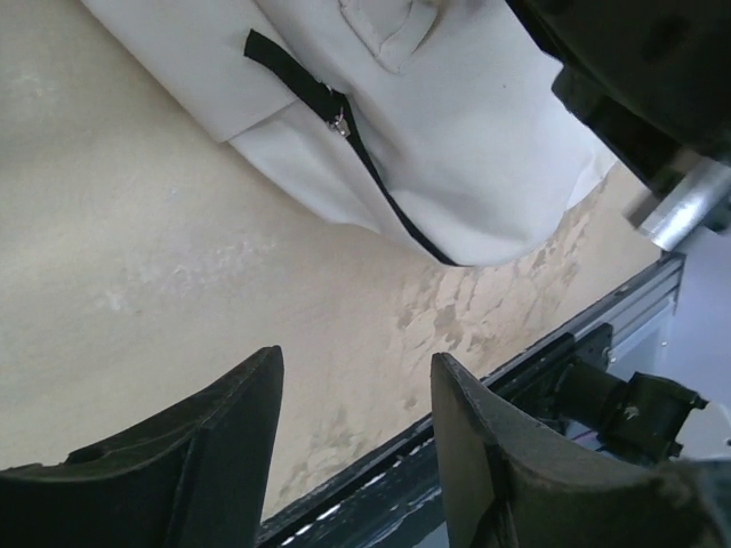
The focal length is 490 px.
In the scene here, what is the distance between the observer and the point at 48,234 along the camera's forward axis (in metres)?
0.22

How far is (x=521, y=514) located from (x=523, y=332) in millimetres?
456

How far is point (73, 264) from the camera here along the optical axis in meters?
0.23

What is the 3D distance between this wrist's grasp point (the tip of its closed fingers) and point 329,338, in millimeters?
189

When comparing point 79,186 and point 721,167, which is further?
point 79,186

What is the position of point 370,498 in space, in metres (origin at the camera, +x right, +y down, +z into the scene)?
(0.004, 0.187, 0.409)

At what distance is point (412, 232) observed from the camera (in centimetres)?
27.1

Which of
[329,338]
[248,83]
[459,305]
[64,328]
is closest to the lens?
[248,83]

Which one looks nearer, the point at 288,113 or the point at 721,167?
the point at 721,167

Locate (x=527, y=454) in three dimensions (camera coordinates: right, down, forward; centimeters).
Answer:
(2.4, 2.7, 7.1)

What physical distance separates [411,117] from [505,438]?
165 mm

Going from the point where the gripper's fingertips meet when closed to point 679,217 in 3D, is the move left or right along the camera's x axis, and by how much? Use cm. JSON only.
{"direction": "right", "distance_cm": 6.3}

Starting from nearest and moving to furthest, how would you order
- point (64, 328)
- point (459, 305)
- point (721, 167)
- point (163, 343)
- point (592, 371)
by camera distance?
point (721, 167) → point (64, 328) → point (163, 343) → point (459, 305) → point (592, 371)

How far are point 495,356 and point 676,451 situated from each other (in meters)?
0.17

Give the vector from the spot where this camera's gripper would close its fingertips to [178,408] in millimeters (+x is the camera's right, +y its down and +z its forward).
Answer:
(-34, 1, -52)

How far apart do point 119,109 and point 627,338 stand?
642 mm

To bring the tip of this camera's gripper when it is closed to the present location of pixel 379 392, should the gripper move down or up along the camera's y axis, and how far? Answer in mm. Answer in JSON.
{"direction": "down", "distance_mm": 67}

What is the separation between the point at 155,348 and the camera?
10.34 inches

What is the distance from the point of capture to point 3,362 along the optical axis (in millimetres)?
222

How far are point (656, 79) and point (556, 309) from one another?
466 millimetres

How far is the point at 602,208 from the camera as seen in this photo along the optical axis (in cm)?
50.9

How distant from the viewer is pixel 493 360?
47.0 cm

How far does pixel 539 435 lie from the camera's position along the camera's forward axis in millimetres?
82

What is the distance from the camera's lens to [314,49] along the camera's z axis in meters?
0.18

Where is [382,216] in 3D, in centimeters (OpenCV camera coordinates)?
(0.9, -3.1, 26.9)

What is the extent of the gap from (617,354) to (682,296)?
0.17 meters

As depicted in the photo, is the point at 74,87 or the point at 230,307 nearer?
the point at 74,87
